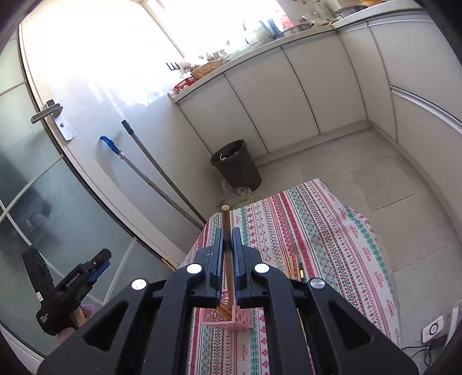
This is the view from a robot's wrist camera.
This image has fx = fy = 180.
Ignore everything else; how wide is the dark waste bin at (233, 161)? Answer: 8.3 inches
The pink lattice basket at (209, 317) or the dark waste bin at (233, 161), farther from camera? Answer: the dark waste bin
